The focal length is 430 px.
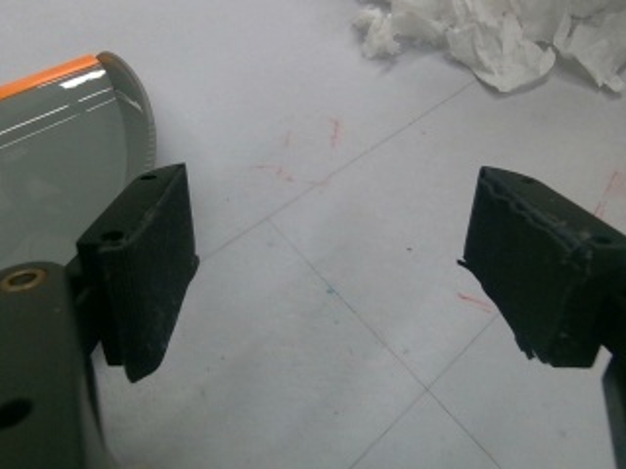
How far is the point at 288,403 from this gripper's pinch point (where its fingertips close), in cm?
7.5

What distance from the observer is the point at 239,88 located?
22.5cm

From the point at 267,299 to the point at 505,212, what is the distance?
9.8 centimetres

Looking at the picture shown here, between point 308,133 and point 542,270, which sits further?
point 308,133

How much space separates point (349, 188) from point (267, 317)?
0.072 m

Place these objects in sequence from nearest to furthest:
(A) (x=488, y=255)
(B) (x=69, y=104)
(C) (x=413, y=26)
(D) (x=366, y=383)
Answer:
1. (A) (x=488, y=255)
2. (D) (x=366, y=383)
3. (B) (x=69, y=104)
4. (C) (x=413, y=26)

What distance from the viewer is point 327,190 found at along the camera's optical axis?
0.195 metres

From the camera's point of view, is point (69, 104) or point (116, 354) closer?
point (116, 354)

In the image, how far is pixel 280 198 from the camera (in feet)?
0.625

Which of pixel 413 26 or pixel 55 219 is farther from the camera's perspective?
pixel 413 26

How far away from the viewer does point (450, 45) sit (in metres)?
0.253

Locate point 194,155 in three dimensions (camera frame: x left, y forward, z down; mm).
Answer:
(56, 200, -37)

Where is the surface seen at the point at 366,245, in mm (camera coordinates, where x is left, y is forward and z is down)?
(-23, 181, 5)

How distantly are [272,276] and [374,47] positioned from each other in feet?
0.521

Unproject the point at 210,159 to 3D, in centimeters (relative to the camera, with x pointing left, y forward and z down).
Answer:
(4.8, 19.9, -3.5)

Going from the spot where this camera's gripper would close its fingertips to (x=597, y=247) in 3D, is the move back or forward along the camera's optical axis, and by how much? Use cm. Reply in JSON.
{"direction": "back", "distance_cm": 3.3}

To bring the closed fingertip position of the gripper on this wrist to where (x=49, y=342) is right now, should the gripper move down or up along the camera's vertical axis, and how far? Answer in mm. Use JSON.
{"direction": "down", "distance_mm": 21}

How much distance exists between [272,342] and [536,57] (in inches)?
9.12

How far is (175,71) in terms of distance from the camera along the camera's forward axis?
0.229 meters

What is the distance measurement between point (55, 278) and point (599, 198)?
0.224 m

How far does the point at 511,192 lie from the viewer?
95mm

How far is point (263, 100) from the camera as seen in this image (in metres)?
0.222

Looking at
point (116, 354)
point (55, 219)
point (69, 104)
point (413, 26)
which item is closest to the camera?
point (116, 354)

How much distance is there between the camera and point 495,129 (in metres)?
0.222

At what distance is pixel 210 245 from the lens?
17.6 cm

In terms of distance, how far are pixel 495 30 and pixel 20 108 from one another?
10.67 inches

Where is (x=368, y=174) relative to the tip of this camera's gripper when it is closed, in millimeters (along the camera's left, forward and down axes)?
(-23, 93, -24)
